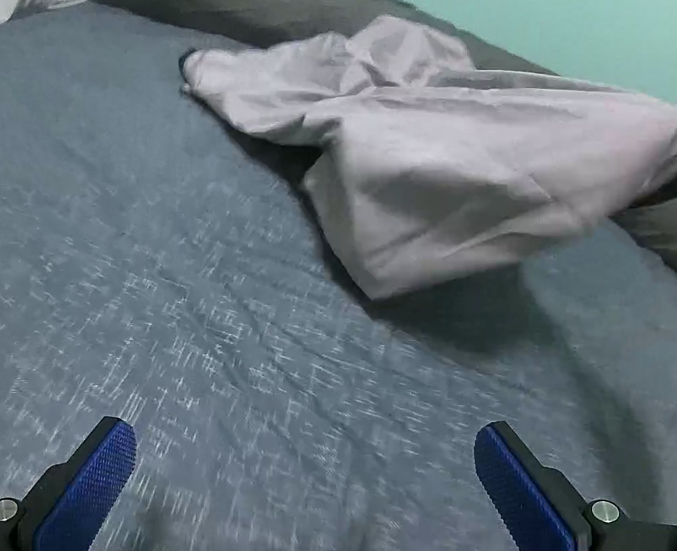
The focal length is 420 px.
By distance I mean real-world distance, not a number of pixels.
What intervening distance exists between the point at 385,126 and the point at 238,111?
8.40 inches

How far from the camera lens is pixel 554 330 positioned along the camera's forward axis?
423 millimetres

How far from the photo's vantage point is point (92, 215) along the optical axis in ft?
0.93

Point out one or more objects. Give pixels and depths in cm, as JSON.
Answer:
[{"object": "blue bed", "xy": [101, 270], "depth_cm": 25.1}, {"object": "pale lilac garment", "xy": [451, 156], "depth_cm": 26.3}]

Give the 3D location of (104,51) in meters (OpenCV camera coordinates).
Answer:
(-0.355, -0.359, 0.503)

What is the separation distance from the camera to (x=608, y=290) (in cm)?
56.7

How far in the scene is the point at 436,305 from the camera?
365 millimetres

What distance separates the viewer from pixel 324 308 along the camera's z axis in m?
0.31

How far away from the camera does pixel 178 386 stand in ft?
0.72

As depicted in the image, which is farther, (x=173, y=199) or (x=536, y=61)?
(x=536, y=61)

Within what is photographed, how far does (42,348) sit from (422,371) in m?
0.26

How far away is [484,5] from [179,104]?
32.78 inches

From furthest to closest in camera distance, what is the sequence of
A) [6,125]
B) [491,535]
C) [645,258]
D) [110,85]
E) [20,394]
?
[645,258]
[110,85]
[6,125]
[491,535]
[20,394]

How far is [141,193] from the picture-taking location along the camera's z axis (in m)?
0.32

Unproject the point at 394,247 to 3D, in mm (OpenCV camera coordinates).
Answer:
(40, -20, 297)

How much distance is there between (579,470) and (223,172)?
1.431 feet

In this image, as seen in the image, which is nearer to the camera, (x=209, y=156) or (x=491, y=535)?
(x=491, y=535)

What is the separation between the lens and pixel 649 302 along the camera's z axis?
0.62 metres
